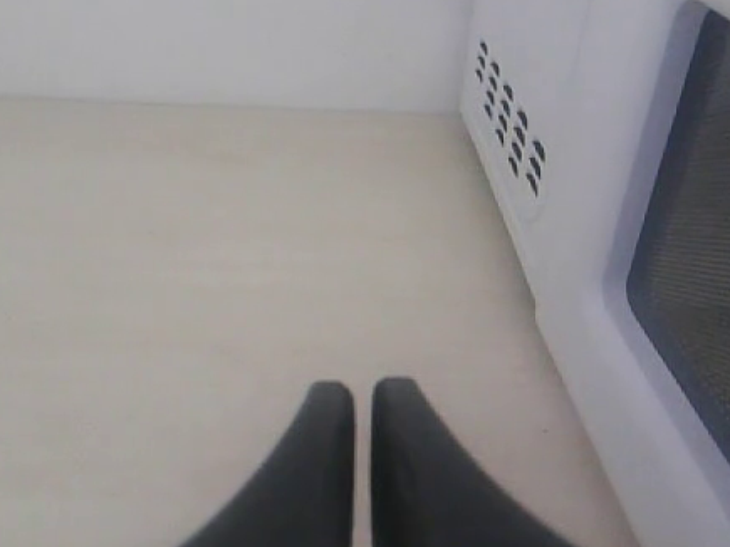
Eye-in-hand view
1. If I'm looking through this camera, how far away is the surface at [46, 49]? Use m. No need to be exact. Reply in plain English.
In camera coordinates, the surface at [46, 49] has a depth of 0.59m.
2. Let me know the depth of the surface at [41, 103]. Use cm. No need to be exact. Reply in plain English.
The camera is separated from the surface at [41, 103] by 61cm.
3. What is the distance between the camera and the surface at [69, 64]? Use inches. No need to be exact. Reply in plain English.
Measured from the camera, the surface at [69, 64] is 23in away.
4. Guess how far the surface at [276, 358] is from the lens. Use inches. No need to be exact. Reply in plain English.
Along the camera's viewing axis, the surface at [276, 358] is 15in out.
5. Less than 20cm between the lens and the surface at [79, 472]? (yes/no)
no
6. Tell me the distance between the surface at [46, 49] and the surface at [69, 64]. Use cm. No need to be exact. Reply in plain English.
The distance of the surface at [46, 49] from the surface at [69, 64] is about 2cm.
